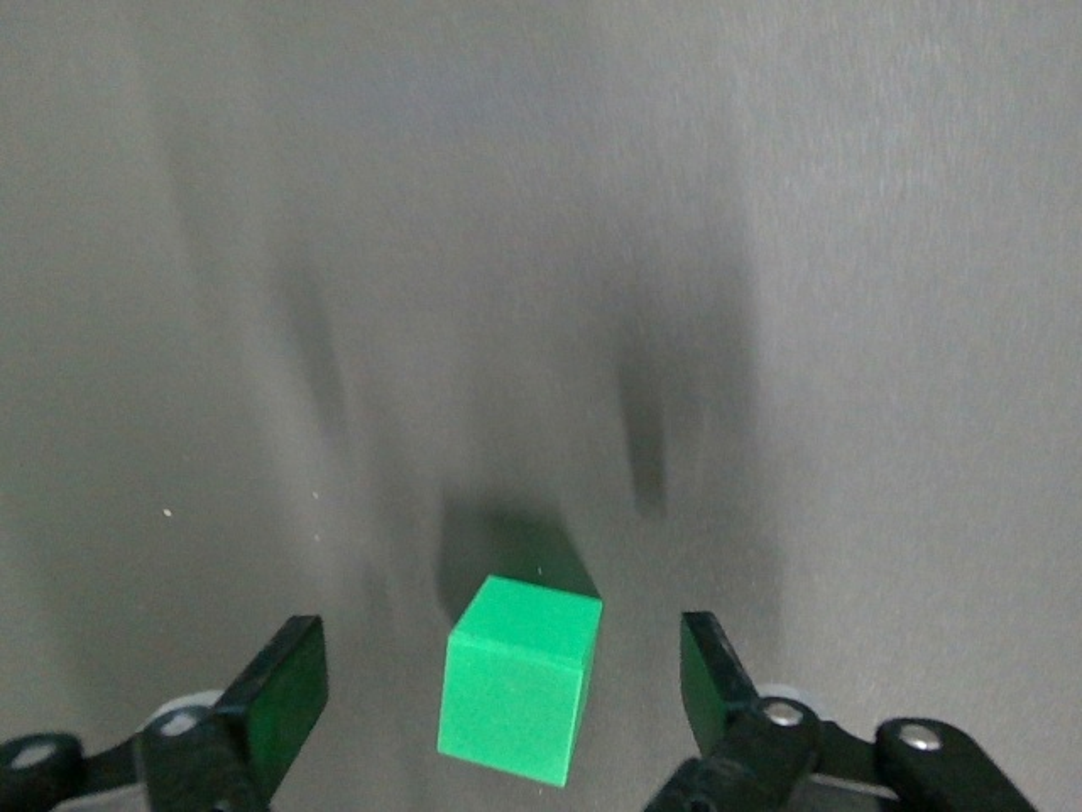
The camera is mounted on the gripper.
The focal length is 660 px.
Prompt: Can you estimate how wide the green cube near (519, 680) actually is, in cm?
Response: Best guess: 3.5 cm.

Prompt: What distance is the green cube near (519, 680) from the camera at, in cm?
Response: 15.8 cm, roughly.

